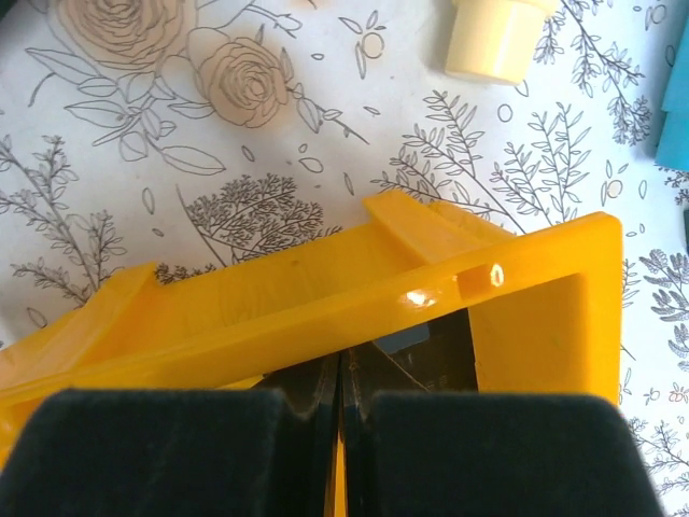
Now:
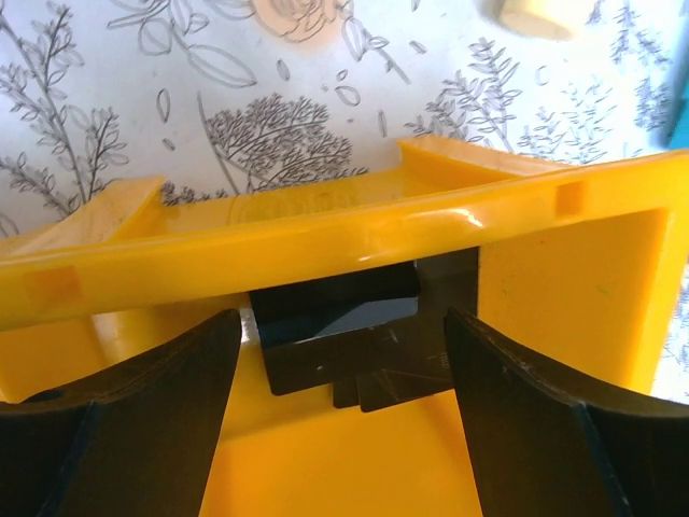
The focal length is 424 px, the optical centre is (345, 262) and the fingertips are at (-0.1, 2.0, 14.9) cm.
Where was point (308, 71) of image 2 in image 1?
[271, 150]
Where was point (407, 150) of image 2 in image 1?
[370, 210]
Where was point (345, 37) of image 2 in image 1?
[300, 114]
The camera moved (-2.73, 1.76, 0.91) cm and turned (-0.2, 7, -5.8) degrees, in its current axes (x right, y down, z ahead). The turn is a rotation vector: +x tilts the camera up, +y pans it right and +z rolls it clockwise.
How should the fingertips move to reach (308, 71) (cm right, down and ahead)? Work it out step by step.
In image 1: (271, 150)
Lens distortion: small
Without the rotation = (271, 150) rotated by (0.2, -7, 5.8) degrees = (228, 135)
Parallax in x = 228 - 308 = -80 px
Pixels from centre = 228 - 345 = -117 px
Depth = (focal length × move right - pixels from centre × move ahead) / parallax = (424 × (-2.73) - (-117) × 0.91) / (-80) = (-1157.52 - (-106.47)) / (-80) = -1051.05 / (-80) = 13.1 cm
Right of the camera = (x - centre x) × depth / focal length = (308 - 345) × 13.1 / 424 = -1.1 cm
Down from the camera = (y - centre y) × depth / focal length = (71 - 262) × 13.1 / 424 = -5.9 cm
From the fingertips = (right, down, depth) - fingertips = (-1.1, -5.9, 13.1) - (-0.1, 2.0, 14.9) = (-1.0, -7.9, -1.8) cm
Between the fingers? no
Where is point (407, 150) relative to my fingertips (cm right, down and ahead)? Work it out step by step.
In image 1: (370, 210)
Lens distortion: small
Without the rotation = (370, 210) rotated by (0.2, -7, 5.8) degrees = (323, 209)
Parallax in x = 323 - 407 = -84 px
Pixels from centre = 323 - 345 = -22 px
Depth = (focal length × move right - pixels from centre × move ahead) / parallax = (424 × (-2.73) - (-22) × 0.91) / (-84) = (-1157.52 - (-20.02)) / (-84) = -1137.5 / (-84) = 13.5 cm
Right of the camera = (x - centre x) × depth / focal length = (407 - 345) × 13.5 / 424 = 2.0 cm
Down from the camera = (y - centre y) × depth / focal length = (150 - 262) × 13.5 / 424 = -3.6 cm
From the fingertips = (right, down, depth) - fingertips = (2.0, -3.6, 13.5) - (-0.1, 2.0, 14.9) = (2.1, -5.6, -1.4) cm
Between the fingers? no
